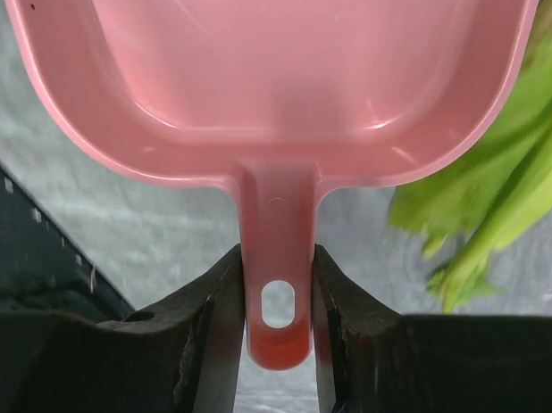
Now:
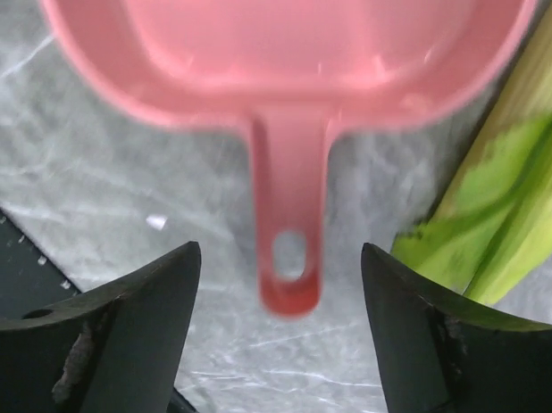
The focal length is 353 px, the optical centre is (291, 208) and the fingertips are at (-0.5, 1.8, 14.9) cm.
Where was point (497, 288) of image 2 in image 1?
[509, 229]
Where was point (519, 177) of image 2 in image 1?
out of view
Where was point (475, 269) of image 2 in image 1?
[490, 206]
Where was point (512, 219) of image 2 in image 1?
[542, 145]
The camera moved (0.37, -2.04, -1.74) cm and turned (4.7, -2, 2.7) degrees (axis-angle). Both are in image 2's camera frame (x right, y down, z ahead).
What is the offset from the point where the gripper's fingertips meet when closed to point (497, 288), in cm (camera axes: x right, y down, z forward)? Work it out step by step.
Same point in image 1: (509, 229)
Lens distortion: small
With the camera's turn undone = (509, 229) rotated by (-4.7, 2, -2.7) degrees = (530, 248)
Disparity in y = 248 − 288 = -40 px
Pixels from centre = 248 − 208 = 40 px
Depth = (focal length × move down − pixels from centre × move ahead) ÷ disparity = (353 × (-2.04) − 40 × (-1.74)) ÷ (-40) = (-720.12 − (-69.6)) ÷ (-40) = -650.52 ÷ (-40) = 16.3 cm
Right of the camera = (x − centre x) × depth ÷ focal length = (497 − 291) × 16.3 ÷ 353 = 9.5 cm
Down from the camera = (y − centre y) × depth ÷ focal length = (288 − 208) × 16.3 ÷ 353 = 3.7 cm
Offset = (right, down, depth) − fingertips = (9.5, 3.7, 16.3) − (-0.5, 1.8, 14.9) = (10.0, 1.9, 1.4) cm
Is that point where the fingertips would close? no
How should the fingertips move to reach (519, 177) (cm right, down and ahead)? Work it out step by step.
Same point in image 1: out of view, so can't triangulate
Depth ≈ 13.1 cm
Right of the camera = (x − centre x) × depth ÷ focal length = (519 − 291) × 13.1 ÷ 353 = 8.5 cm
Down from the camera = (y − centre y) × depth ÷ focal length = (177 − 208) × 13.1 ÷ 353 = -1.2 cm
Offset = (right, down, depth) − fingertips = (8.5, -1.2, 13.1) − (-0.5, 1.8, 14.9) = (9.0, -3.0, -1.8) cm
Is that point where the fingertips would close? no
